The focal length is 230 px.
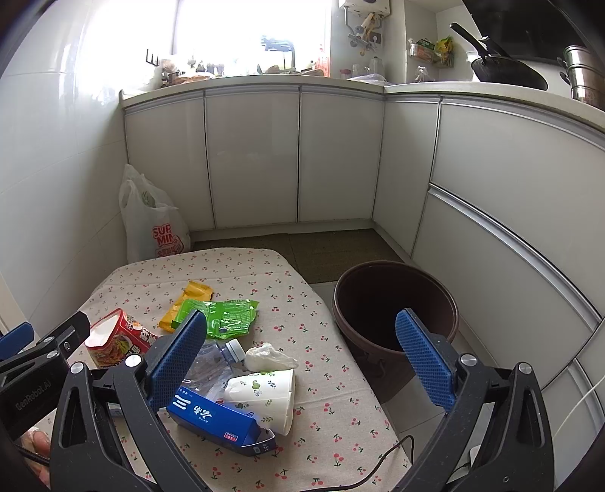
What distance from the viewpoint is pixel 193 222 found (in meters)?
1.021

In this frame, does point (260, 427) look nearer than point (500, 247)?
Yes

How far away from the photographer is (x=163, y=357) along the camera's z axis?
0.223 feet

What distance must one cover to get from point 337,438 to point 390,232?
3.103 feet

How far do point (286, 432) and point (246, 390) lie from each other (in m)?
0.070

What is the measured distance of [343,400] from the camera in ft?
0.875

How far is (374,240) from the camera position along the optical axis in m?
1.154

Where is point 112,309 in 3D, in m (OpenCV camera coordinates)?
(-0.415, 0.136, 0.370)

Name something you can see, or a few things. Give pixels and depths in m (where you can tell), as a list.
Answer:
- white paper cup (265, 394): 0.227 m
- dark brown bin (393, 307): 0.535 m
- black cable (378, 466)
- crumpled tissue (269, 356): 0.275 m

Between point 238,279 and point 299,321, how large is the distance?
171 millimetres

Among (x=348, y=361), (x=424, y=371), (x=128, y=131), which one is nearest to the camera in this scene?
(x=424, y=371)

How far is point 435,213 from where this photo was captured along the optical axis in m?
0.706

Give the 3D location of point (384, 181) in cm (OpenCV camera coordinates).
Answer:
(38.6, -31.0, 102.6)

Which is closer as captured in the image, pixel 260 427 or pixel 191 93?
pixel 260 427

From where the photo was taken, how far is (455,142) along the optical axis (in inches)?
21.57

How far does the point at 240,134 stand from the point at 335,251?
0.667 meters

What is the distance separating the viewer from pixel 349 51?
44.29 inches

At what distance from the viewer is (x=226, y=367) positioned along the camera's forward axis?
0.881 ft
